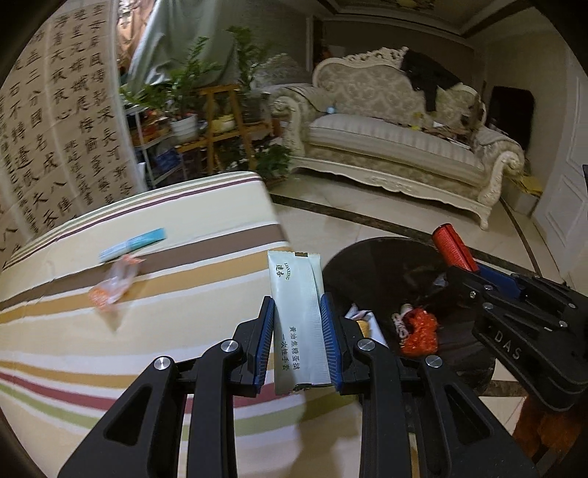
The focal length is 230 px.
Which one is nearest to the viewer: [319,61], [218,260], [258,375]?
[258,375]

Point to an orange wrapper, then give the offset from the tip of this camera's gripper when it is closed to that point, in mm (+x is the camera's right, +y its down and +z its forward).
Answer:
(419, 331), offset (181, 89, 151)

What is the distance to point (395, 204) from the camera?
1.426 m

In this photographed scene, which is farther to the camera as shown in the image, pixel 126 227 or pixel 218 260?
pixel 126 227

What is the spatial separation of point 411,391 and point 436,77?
2.194 m

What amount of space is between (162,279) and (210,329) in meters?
0.079

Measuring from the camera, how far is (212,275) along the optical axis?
19.5cm

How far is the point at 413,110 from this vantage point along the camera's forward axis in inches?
56.75

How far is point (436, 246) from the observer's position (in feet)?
0.550

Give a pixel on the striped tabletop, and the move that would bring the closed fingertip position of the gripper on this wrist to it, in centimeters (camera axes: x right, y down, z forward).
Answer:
[147,353], offset (-11.7, 4.8, 0.3)

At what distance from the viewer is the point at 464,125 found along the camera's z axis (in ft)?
4.185

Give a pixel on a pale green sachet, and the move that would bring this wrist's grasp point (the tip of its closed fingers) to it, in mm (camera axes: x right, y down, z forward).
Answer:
(300, 316), offset (2, 3, -13)

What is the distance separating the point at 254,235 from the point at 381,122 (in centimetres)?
149.3

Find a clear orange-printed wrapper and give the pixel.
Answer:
(112, 281)

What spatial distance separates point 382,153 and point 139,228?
54.54 inches

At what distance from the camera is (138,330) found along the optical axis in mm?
148

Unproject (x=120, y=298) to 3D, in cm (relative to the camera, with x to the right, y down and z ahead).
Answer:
(-17.5, 5.1, 16.9)

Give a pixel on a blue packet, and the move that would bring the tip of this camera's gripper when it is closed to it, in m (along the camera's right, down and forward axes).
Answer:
[134,245], offset (-0.191, -0.037, 0.086)

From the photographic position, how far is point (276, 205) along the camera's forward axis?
140.1 centimetres

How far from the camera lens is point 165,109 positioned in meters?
0.895

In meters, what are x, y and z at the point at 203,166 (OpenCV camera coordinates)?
(-0.607, -0.527, 1.308)

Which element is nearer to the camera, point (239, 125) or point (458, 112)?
point (239, 125)
